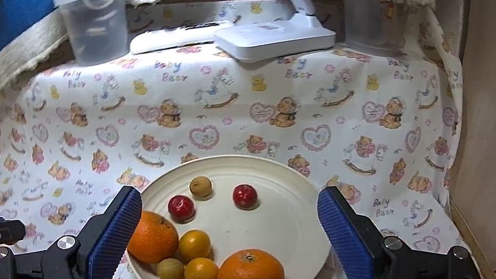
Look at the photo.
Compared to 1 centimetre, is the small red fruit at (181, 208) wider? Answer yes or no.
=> yes
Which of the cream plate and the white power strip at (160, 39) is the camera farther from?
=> the white power strip
